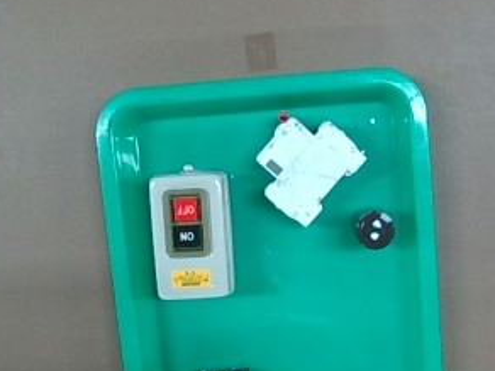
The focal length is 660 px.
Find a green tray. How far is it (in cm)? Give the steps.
Position in the image: (333, 321)
Edge pixels: (115, 289), (436, 264)
Span in pixels = √((436 − 115)² + (289 − 264)²) = 322 px
True span ≈ 26.1 cm
Depth = focal length × true span / span in pixels = 660 × 26.1 / 322 = 53.5 cm
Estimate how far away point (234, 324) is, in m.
0.567
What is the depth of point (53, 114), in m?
0.546
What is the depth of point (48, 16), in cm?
53.5
